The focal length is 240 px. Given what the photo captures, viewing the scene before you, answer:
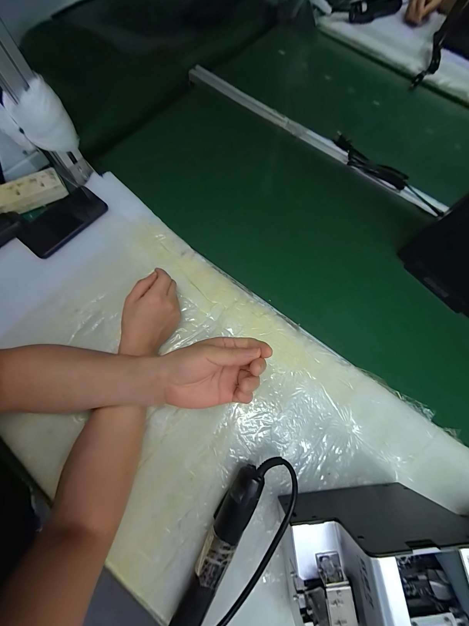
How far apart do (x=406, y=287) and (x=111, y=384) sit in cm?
79.1

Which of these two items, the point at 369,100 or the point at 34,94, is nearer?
the point at 34,94

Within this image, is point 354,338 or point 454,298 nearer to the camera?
point 454,298

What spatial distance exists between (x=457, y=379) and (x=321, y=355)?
1.561ft

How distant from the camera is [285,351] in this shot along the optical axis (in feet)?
1.32

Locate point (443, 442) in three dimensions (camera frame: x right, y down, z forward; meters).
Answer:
(0.324, 0.201, 0.368)

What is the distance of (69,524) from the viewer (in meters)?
0.26

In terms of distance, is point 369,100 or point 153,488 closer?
point 153,488

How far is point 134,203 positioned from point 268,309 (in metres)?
0.34

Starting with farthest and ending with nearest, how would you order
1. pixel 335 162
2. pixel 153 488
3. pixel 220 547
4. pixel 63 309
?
pixel 335 162, pixel 63 309, pixel 153 488, pixel 220 547

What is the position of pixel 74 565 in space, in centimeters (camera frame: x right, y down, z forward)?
(-15.5, 24.4, 22.9)

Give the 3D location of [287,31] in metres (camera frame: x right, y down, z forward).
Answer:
(0.169, -0.896, 0.756)

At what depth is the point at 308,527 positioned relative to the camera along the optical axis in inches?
11.71

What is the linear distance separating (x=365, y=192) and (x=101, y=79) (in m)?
0.70

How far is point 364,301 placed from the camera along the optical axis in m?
0.76

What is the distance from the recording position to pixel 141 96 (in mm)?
621

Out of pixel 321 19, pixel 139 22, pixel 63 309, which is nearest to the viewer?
pixel 63 309

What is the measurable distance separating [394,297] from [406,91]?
22.93 inches

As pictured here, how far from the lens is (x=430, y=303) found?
674 millimetres

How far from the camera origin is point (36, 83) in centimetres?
35.0

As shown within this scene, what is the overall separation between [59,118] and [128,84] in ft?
1.15

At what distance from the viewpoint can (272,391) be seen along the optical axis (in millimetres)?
385

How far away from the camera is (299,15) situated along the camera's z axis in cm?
73.3
